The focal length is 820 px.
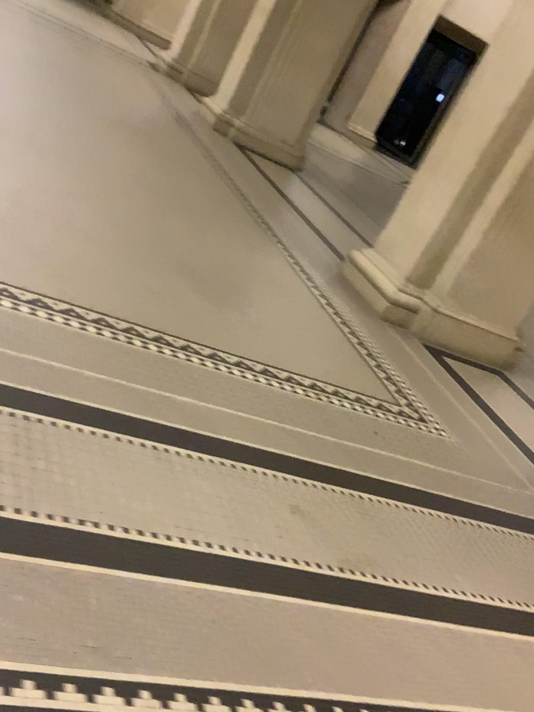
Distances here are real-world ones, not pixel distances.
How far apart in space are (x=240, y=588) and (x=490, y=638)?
2.72ft

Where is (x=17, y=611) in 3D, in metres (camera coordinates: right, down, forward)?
(-0.52, 0.53, 1.69)

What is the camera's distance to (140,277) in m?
3.76

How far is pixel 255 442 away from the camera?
289 centimetres

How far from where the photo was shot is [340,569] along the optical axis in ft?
8.03

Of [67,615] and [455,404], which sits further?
[455,404]

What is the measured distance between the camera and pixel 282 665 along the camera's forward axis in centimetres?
194

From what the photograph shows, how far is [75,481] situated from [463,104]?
3.79m

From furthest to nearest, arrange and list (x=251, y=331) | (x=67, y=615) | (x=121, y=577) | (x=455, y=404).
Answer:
(x=455, y=404)
(x=251, y=331)
(x=121, y=577)
(x=67, y=615)

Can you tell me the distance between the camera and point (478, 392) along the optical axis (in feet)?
15.5

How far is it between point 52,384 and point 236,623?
995mm

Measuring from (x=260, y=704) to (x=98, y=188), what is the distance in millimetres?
3478

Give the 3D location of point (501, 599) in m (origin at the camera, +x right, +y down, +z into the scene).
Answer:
(0.77, 0.80, 2.72)

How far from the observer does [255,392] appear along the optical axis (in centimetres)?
326

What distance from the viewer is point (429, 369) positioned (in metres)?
4.64

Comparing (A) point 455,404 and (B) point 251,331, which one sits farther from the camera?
(A) point 455,404

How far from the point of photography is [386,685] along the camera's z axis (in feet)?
6.76

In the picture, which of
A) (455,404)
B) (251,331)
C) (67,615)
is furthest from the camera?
(455,404)

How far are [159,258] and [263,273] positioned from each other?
2.70 feet

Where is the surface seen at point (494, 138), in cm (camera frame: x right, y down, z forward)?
(135, -129, 487)

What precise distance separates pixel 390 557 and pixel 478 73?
3.35 m

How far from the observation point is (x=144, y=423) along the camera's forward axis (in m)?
2.63
